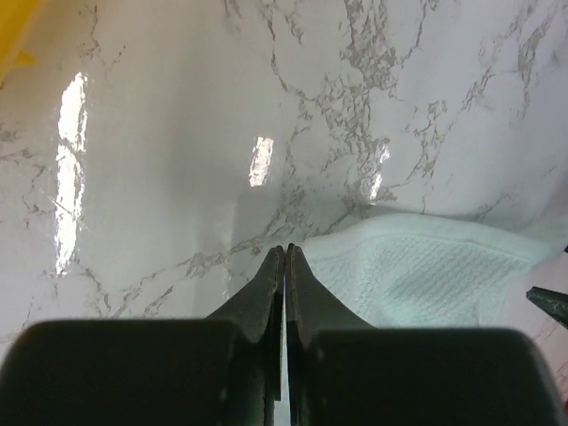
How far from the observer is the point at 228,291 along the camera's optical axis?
0.196 meters

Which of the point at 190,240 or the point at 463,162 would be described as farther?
the point at 463,162

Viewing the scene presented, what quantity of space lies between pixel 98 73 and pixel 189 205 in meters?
0.065

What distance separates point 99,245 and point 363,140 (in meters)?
0.136

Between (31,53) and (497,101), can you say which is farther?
(497,101)

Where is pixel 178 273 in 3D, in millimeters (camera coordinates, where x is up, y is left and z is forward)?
(-30, 52, 183)

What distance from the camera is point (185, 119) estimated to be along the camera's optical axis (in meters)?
0.157

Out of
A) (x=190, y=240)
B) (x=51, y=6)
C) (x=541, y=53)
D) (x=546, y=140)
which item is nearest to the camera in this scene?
(x=51, y=6)

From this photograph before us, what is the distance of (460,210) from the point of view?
0.227 meters

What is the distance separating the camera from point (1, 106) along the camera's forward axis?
13.5 cm

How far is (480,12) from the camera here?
7.11 inches

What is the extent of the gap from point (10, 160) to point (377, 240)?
0.177 meters

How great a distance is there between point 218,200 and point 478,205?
0.164 metres

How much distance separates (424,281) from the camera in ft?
0.752

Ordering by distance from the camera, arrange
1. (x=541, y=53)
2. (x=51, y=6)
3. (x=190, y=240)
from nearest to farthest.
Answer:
1. (x=51, y=6)
2. (x=190, y=240)
3. (x=541, y=53)

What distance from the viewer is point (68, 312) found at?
0.566 feet

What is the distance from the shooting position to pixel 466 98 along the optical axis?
197mm

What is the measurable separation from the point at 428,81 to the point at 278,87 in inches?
3.17

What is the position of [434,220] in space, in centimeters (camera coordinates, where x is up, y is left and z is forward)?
(-0.5, -9.0, 22.0)

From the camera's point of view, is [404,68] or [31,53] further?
[404,68]

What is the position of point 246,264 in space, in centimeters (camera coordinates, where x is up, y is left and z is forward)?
(-2.7, 2.0, 19.3)

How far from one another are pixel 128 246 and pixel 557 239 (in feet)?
0.869

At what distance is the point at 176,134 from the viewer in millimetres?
158
